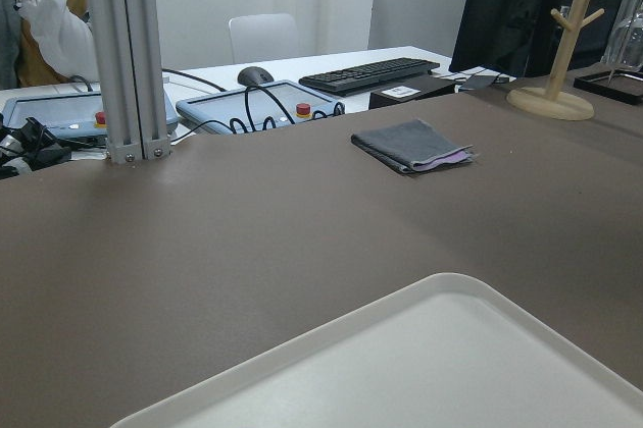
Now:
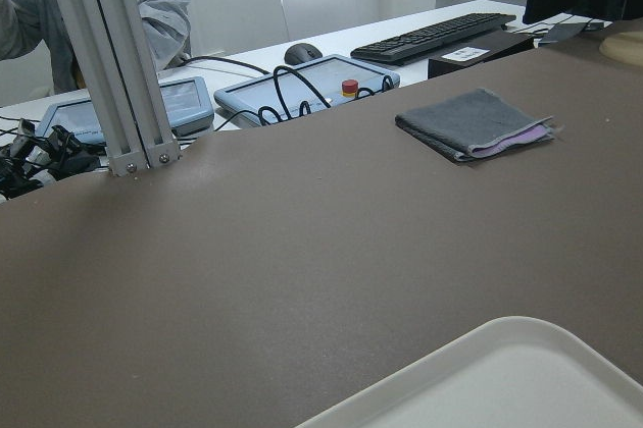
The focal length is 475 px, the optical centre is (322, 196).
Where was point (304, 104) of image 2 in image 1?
[269, 119]
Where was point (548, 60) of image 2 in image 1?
[468, 103]
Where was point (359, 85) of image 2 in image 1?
[312, 108]
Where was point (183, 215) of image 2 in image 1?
[182, 198]
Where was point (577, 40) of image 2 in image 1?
[489, 89]
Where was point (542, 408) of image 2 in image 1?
[467, 328]
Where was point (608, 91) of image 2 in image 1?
[512, 130]
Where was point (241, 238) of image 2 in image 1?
[236, 218]
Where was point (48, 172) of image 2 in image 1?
[23, 160]
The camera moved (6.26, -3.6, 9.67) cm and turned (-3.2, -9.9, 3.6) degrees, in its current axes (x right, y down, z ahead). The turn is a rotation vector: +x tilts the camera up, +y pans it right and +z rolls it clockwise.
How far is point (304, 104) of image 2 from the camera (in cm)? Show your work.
Same point in image 1: (269, 119)
Lens distortion: small
Corrected for the turn = (269, 119) rotated by (3.2, 9.9, -3.6) degrees = (346, 93)
Disparity in x = 346 - 304 = 42 px
Pixels from centre = 346 - 322 = 24 px
Depth = (focal length * move right - pixels from centre * move ahead) / disparity = (475 * 6.26 - 24 * 9.67) / 42 = (2973.5 - 232.08) / 42 = 2741.42 / 42 = 65.3 cm
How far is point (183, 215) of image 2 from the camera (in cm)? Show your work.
Same point in image 1: (182, 198)
Lens distortion: small
Corrected for the turn = (182, 198) rotated by (3.2, 9.9, -3.6) degrees = (267, 178)
Disparity in x = 267 - 183 = 84 px
Pixels from centre = 267 - 322 = -55 px
Depth = (focal length * move right - pixels from centre * move ahead) / disparity = (475 * 6.26 - (-55) * 9.67) / 84 = (2973.5 - (-531.85)) / 84 = 3505.35 / 84 = 41.7 cm
